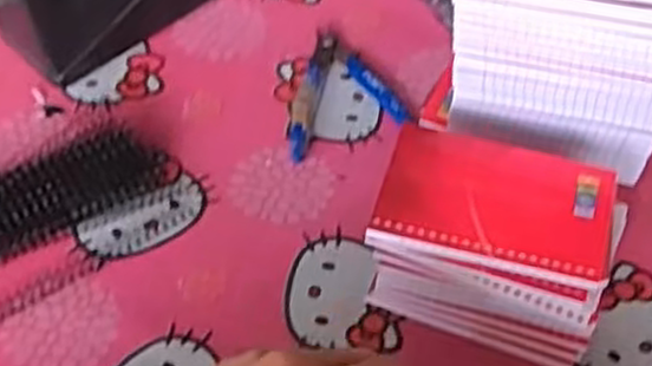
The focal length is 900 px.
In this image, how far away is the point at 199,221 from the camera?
1.957 ft

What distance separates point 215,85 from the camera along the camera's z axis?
0.67 m

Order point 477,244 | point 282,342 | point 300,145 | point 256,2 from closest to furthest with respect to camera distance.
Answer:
point 477,244
point 282,342
point 300,145
point 256,2

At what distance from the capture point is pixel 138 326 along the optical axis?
555 millimetres

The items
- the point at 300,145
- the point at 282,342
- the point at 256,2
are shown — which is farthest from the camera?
the point at 256,2

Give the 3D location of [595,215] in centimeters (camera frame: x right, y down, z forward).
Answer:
(15.3, 1.8, 49.6)

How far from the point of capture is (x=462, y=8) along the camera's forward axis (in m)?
0.51

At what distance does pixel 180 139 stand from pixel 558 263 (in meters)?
0.28

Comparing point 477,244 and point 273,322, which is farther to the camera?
point 273,322

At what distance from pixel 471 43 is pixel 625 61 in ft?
0.30

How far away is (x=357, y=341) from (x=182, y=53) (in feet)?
0.88

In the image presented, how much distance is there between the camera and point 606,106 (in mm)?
539

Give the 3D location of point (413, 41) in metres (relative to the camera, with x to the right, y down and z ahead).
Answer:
(0.068, -0.106, 0.679)

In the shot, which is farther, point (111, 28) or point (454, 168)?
point (111, 28)

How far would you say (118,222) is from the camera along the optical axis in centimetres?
59.5

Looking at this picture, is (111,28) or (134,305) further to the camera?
(111,28)

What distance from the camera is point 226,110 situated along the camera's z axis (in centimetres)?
65.2

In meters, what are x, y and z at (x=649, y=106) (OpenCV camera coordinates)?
(0.195, -0.046, 0.527)

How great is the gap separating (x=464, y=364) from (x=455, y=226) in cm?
9.5

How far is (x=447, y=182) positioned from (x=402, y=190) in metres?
0.03

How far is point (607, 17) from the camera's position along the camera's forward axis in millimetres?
490

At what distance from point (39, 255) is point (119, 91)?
14.2 centimetres

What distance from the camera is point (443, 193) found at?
19.96 inches
